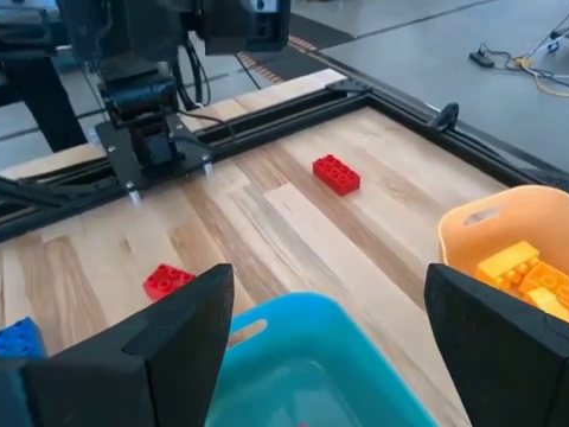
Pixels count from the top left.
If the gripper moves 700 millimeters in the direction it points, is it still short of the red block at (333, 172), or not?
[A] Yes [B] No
B
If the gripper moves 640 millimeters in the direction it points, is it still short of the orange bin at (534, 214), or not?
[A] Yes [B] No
B
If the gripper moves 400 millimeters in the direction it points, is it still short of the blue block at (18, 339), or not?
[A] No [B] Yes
A
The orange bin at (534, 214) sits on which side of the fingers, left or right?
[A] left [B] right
B
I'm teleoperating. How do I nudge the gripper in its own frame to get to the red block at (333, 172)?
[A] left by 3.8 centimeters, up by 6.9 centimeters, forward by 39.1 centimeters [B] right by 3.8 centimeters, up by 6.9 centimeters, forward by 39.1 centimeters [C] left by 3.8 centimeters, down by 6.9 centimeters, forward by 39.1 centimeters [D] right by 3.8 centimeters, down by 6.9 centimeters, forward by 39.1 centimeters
D
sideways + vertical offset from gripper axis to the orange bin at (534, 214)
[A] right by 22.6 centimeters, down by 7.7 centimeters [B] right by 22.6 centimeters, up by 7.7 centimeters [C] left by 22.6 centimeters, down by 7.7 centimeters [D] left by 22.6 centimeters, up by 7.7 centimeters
A
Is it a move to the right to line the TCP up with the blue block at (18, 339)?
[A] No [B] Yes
A
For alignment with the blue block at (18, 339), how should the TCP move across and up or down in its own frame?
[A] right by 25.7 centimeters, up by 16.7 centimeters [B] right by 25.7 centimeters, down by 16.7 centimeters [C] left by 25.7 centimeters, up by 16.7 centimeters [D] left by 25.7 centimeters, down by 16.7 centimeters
D
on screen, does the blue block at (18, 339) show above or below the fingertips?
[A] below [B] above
A
